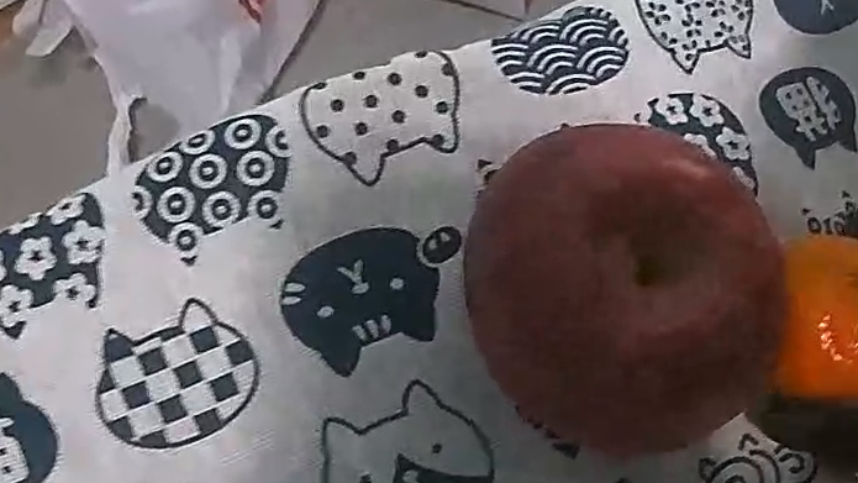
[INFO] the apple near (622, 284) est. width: 66 millimetres
